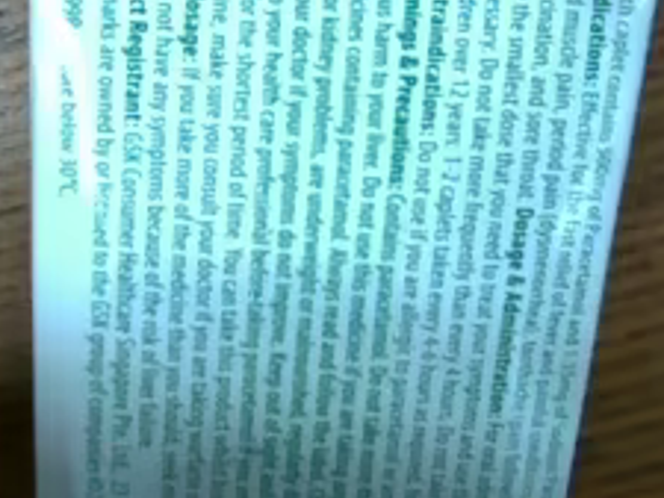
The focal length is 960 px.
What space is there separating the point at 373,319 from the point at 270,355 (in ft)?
0.040

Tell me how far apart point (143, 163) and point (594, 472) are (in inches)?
2.65

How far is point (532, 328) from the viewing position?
111 millimetres

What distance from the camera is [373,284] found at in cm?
10.7

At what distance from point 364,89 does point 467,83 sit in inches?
0.43

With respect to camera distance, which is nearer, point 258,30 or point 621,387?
point 258,30

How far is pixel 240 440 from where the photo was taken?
0.113 meters

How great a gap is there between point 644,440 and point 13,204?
0.266 feet

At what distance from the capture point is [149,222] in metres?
0.103

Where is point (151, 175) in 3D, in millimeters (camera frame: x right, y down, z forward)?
(-19, -8, 101)

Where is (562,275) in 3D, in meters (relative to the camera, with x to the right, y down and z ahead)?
(0.026, 0.003, 0.109)

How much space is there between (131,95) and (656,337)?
0.221 ft

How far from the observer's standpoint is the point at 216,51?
0.097m

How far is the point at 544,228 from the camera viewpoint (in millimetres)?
106

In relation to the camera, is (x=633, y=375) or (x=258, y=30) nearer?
(x=258, y=30)

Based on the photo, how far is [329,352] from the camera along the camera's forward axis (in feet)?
0.359

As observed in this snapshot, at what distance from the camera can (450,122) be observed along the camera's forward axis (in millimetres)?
101

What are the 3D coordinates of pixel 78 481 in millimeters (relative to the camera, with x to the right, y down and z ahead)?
(-30, 27, 114)

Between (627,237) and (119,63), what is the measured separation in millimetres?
61

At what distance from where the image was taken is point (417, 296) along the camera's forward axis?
4.24 inches
